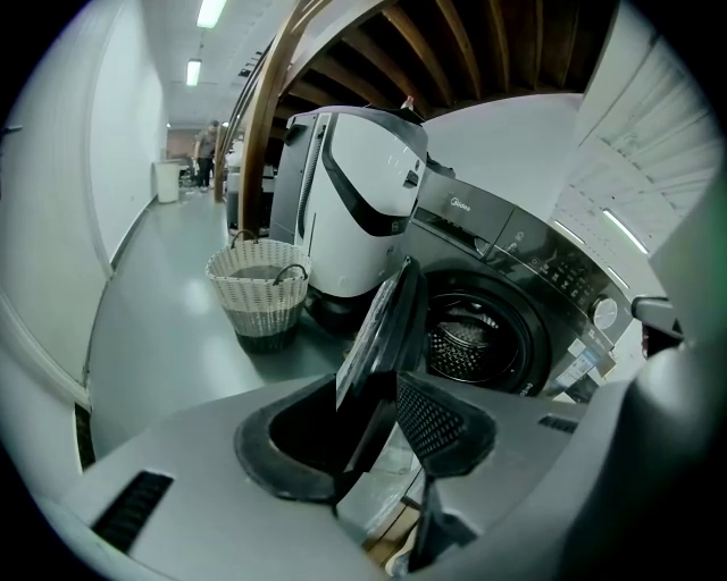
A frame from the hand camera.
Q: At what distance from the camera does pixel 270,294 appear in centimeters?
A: ~54.1 cm.
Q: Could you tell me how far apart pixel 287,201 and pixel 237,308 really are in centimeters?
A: ~54.5 cm.
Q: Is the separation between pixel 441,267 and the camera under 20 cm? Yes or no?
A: No.
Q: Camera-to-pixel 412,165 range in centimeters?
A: ~61.8 cm.
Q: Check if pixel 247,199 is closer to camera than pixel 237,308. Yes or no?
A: No.
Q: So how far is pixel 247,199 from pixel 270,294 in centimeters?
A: ~107.3 cm.
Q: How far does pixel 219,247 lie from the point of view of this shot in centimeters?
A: ~119.5 cm.
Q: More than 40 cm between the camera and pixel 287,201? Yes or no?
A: Yes.
